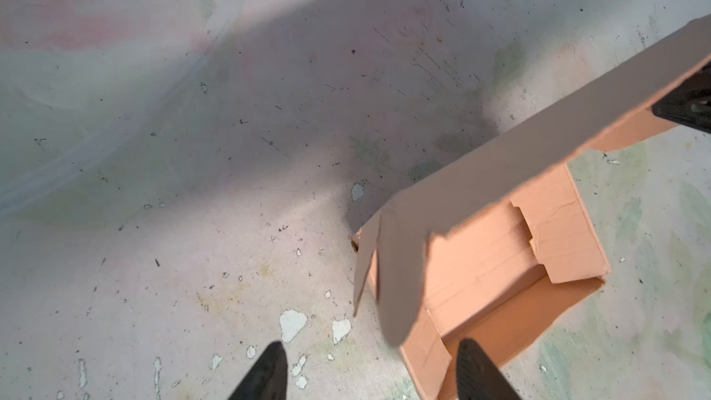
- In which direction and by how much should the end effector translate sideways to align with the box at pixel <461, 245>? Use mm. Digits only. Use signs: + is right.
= 73
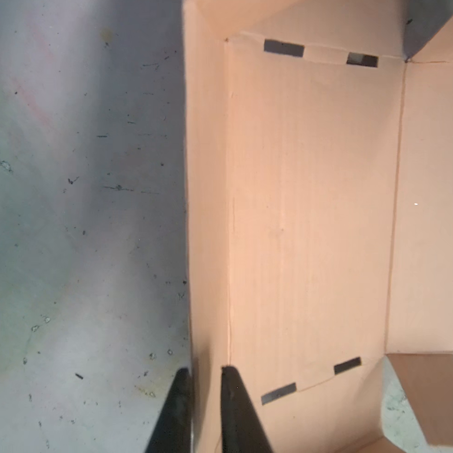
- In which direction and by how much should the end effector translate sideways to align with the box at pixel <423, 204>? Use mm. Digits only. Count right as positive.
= 120
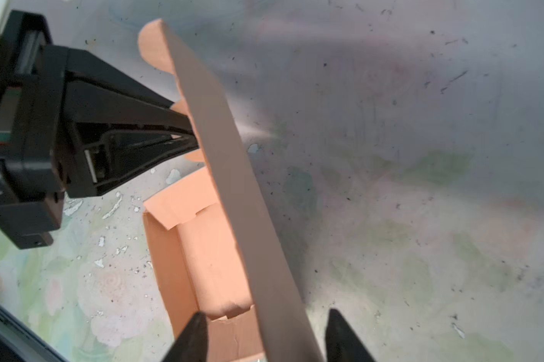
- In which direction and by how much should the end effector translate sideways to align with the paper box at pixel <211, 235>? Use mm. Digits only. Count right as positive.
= -49
